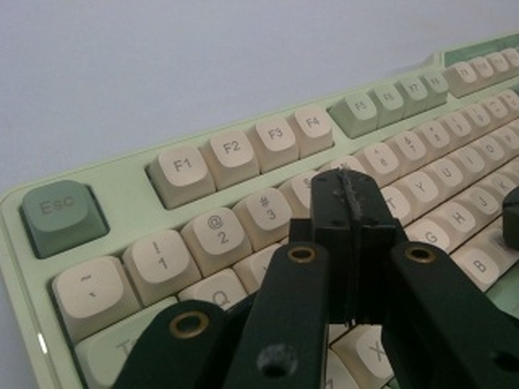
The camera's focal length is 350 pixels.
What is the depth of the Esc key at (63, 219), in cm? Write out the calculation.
Actual size ≈ 1.9 cm
Edges: (50, 186), (74, 246)
Size in pixels = √((74 - 50)² + (246 - 186)²) = 65 px
Depth = focal length × actual size / size in pixels = 350 × 1.9 / 65 = 10.2 cm
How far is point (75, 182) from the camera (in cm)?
10.5
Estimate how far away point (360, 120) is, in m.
0.158
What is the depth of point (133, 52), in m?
0.205
